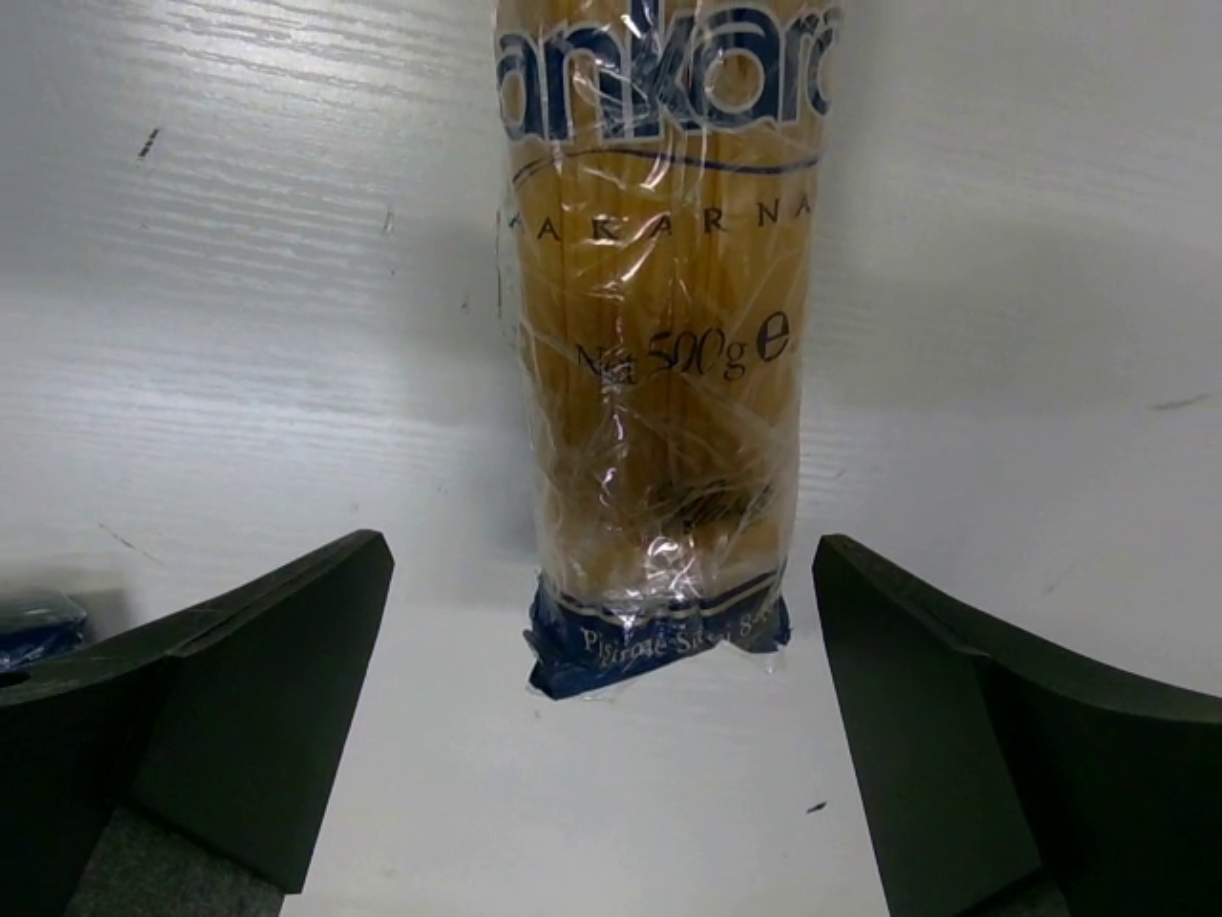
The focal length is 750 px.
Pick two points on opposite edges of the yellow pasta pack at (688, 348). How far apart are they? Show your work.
True size ≈ 5.2 cm
Edges: (520, 348), (800, 348)
Size in the image = 800 - 520 = 280 px
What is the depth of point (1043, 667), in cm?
8.1
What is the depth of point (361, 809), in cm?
23.7
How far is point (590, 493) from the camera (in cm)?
14.3
